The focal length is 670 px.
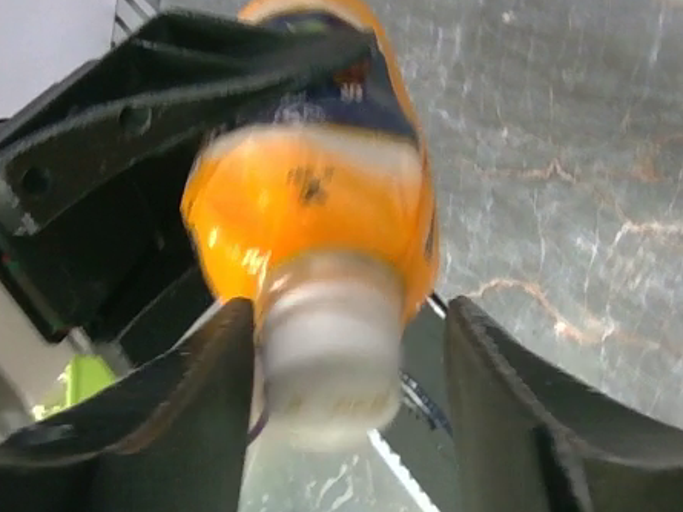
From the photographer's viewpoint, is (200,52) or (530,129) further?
(530,129)

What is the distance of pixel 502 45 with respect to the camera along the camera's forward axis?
13.26 inches

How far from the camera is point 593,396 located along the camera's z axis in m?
0.090

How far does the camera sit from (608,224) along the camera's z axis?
0.308 meters

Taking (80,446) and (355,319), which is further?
(355,319)

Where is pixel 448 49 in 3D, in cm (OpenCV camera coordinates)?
(6.0, -11.5, 36.4)

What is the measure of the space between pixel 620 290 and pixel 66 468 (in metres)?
0.298

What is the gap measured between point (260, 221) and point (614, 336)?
0.747ft

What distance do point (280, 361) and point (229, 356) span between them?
0.057ft

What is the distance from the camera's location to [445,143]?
37.7 centimetres

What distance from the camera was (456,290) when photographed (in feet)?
1.275

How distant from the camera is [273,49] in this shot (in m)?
0.216

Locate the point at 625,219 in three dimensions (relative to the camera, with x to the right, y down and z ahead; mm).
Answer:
(131, -17, 302)

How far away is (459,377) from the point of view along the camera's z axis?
0.408 feet

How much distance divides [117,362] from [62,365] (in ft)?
0.052

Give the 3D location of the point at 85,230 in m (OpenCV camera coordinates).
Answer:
(-0.074, -0.007, 0.193)

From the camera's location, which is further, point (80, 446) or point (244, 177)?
point (244, 177)

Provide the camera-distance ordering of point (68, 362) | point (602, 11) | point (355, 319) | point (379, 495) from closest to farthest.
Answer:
point (355, 319), point (68, 362), point (602, 11), point (379, 495)

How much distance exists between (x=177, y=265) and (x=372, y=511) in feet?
1.075

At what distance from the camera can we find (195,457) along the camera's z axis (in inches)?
3.59

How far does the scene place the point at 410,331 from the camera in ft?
1.386

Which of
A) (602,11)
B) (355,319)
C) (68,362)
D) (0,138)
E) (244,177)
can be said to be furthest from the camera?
(602,11)
